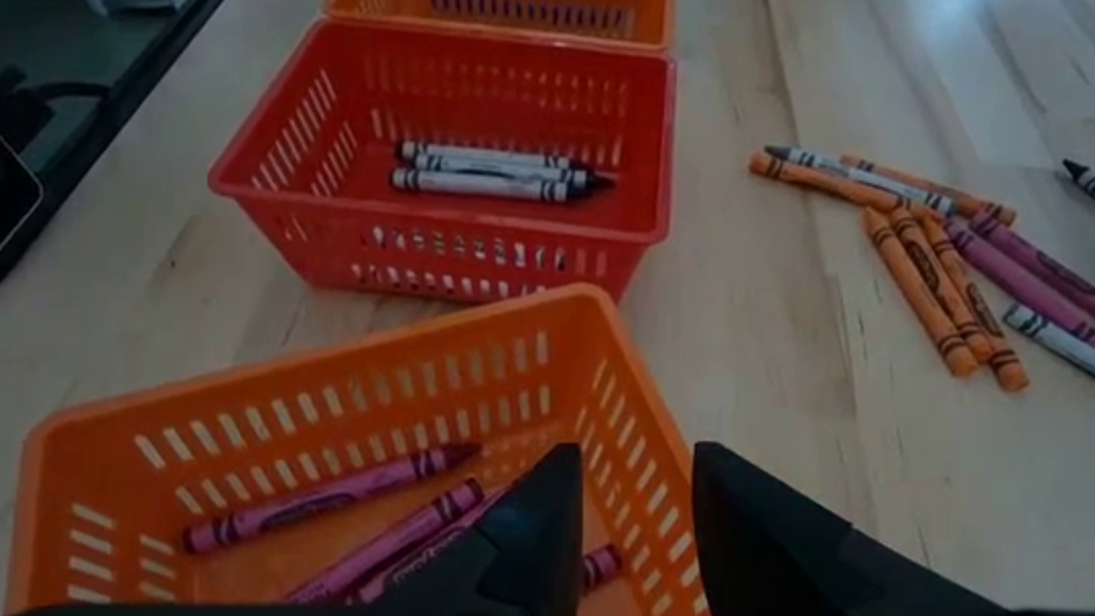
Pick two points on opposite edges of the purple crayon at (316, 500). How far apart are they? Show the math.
Actual size ≈ 9.2 cm
Opposite edges: (183, 545), (480, 446)
Size in the image = √((480 - 183)² + (545 - 446)²) = 313 px
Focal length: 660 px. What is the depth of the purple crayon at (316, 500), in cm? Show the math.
Distance from the camera = focal length × actual size / size in the image = 660 × 9.2 / 313 = 19.4 cm
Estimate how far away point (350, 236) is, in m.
0.231
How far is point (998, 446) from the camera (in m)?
0.237
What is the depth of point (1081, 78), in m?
0.392
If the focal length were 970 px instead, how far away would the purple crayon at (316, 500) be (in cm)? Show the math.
Distance from the camera = focal length × actual size / size in the image = 970 × 9.2 / 313 = 28.5 cm
